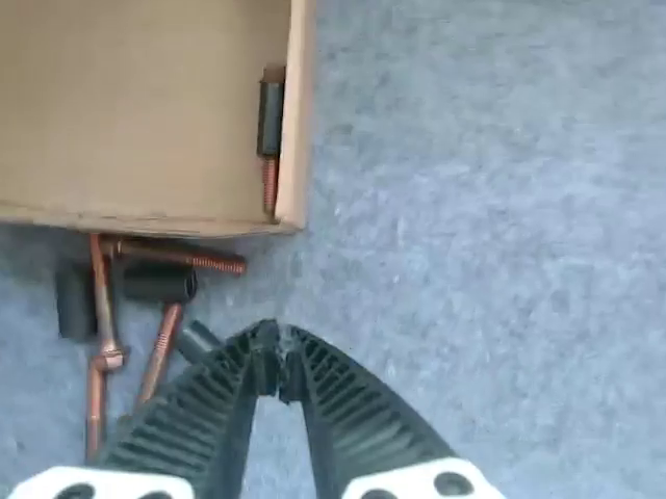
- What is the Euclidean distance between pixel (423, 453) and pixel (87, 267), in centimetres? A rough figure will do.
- about 25 centimeters
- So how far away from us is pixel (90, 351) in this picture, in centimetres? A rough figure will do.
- about 27 centimeters
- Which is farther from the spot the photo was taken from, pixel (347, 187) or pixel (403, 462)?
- pixel (347, 187)
